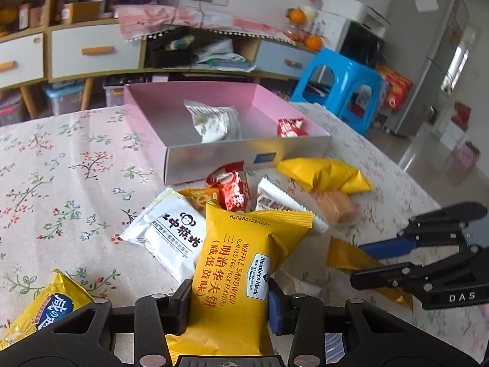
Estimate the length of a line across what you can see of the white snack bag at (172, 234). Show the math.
Actual span ≈ 4.9 cm
Edges: (155, 257), (193, 208)
Apparent span = √((193 - 155)² + (257 - 208)²) = 62 px
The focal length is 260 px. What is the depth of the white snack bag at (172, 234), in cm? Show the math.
Depth = focal length · actual span / apparent span = 260 · 4.9 / 62 = 20.5 cm
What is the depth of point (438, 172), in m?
1.829
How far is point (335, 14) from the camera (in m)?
1.107
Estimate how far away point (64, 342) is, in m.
0.060
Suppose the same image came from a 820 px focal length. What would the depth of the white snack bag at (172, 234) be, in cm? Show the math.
Depth = focal length · actual span / apparent span = 820 · 4.9 / 62 = 64.8 cm
